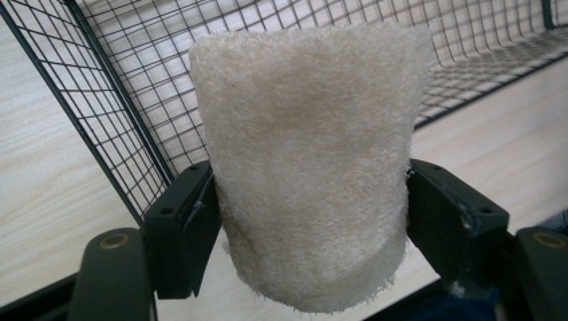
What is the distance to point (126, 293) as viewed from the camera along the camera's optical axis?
0.050m

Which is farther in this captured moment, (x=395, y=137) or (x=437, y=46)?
(x=437, y=46)

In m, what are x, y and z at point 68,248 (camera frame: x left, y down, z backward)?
(0.159, 0.065, -0.213)

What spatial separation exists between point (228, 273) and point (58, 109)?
0.577 feet

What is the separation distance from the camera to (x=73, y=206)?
8.18 inches

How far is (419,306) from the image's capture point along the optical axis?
1.193ft

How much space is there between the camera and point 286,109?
0.201 feet

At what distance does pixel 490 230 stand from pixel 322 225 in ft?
0.125

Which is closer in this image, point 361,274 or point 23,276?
point 361,274

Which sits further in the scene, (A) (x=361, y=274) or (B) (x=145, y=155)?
(B) (x=145, y=155)

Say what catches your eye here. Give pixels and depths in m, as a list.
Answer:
- cream fluffy cloth [308, 166]: 0.067 m

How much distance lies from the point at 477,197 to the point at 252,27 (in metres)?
0.187

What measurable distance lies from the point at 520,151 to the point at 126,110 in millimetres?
360

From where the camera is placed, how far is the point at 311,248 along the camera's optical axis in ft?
0.248

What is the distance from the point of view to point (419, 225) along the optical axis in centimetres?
8.6

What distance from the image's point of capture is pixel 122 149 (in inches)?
8.17

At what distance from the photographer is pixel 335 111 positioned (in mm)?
62

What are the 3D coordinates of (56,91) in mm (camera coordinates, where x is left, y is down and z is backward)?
(96, -29, -122)
